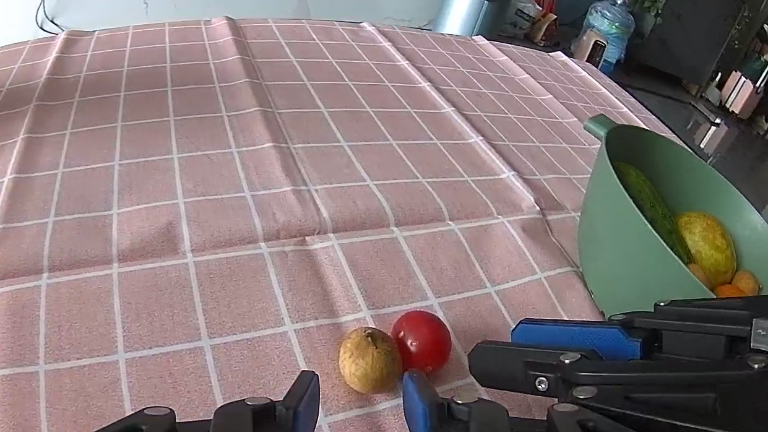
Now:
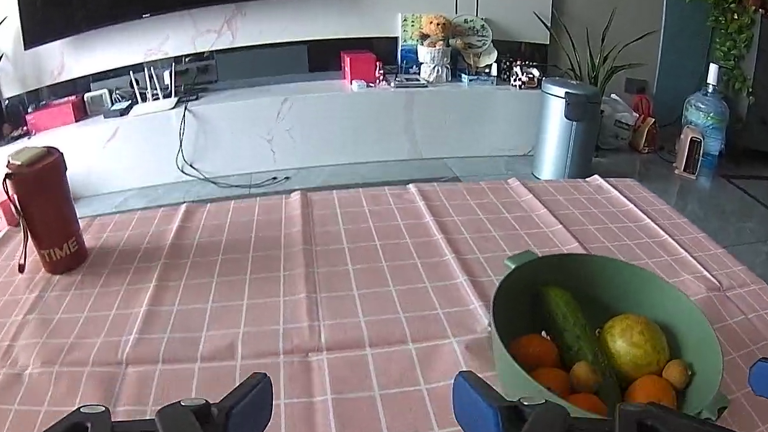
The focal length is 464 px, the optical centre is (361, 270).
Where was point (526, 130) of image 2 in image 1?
[427, 3]
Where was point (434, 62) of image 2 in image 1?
out of view
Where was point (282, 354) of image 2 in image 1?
[263, 240]
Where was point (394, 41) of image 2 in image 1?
out of view
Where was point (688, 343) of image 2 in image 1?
[750, 255]
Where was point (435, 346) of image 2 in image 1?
[483, 227]
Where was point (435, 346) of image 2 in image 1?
[483, 228]
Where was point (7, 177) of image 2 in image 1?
out of view
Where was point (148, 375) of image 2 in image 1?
[28, 297]
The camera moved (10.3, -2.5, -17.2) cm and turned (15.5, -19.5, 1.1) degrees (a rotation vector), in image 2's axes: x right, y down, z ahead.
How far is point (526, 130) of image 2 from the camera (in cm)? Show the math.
Match in image 1: (427, 3)
Lens distortion: too large to triangulate
Depth by eye: about 192.4 cm
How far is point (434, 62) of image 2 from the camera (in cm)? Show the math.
Match in image 1: out of view, so can't triangulate
Depth by eye: about 181.0 cm
